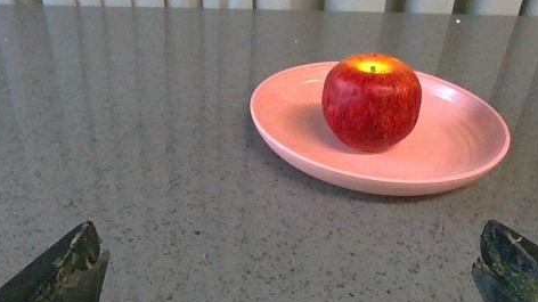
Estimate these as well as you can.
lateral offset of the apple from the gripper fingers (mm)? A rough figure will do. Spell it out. Right eighty millimetres
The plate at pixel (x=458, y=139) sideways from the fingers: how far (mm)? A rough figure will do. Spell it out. Right one hundred sixty-three millimetres
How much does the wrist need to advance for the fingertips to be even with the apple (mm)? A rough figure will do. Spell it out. Two hundred four millimetres
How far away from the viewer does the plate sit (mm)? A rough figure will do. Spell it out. Three hundred fifty-eight millimetres
